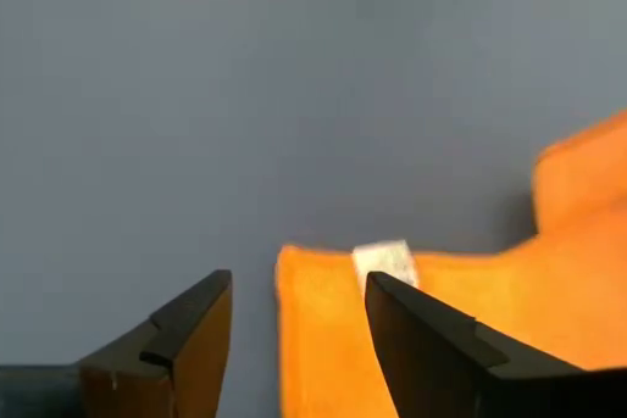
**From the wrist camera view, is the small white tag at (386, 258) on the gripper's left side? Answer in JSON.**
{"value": false}

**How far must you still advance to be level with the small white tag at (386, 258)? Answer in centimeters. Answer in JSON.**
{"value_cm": 5.0}

